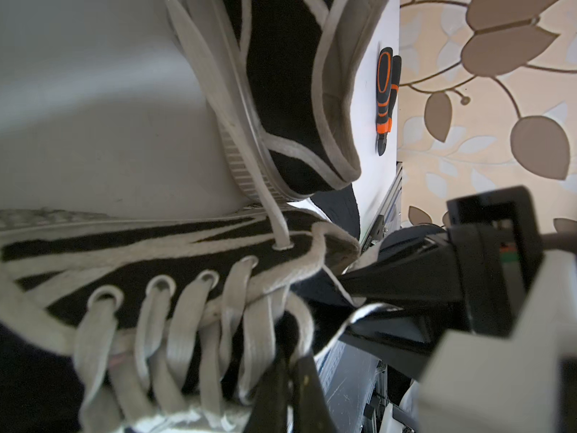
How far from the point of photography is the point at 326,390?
0.393 m

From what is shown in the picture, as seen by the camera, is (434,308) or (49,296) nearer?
(49,296)

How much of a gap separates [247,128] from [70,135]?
0.249 ft

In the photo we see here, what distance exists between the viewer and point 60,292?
3.37 inches

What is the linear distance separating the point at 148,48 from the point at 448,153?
2.178 feet

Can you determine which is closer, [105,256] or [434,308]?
[105,256]

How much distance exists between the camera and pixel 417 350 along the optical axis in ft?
0.401

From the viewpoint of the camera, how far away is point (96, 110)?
0.341 ft

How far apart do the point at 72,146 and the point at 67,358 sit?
0.075 metres

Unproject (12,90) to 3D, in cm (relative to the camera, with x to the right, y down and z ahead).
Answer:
(-9.5, -4.1, 8.4)

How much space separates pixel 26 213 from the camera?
9.2 centimetres

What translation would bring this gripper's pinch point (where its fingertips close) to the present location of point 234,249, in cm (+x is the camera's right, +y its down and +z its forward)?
(-2.5, -3.7, 1.3)

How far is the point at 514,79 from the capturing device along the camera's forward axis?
46.0 cm

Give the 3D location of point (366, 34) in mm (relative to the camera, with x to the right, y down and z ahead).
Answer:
(45, -98, 138)

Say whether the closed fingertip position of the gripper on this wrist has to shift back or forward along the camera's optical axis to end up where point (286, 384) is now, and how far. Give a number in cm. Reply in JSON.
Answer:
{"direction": "back", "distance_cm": 2.3}

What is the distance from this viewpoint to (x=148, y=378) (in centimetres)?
8.0

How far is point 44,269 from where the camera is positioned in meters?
0.090

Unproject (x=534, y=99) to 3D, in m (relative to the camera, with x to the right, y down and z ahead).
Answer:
(0.476, -0.212, 0.459)

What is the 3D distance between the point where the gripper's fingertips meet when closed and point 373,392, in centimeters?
88.7

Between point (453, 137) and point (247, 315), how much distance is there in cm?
66.3

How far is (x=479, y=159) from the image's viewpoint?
56.1 cm

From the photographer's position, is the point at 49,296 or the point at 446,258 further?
the point at 446,258

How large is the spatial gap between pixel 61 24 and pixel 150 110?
39 millimetres

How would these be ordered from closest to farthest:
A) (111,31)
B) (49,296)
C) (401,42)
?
(49,296) < (111,31) < (401,42)

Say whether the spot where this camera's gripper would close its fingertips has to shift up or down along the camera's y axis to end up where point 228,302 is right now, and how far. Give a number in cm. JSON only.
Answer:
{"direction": "up", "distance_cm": 2.2}

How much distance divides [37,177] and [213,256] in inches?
2.80

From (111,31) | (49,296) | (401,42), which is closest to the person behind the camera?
(49,296)
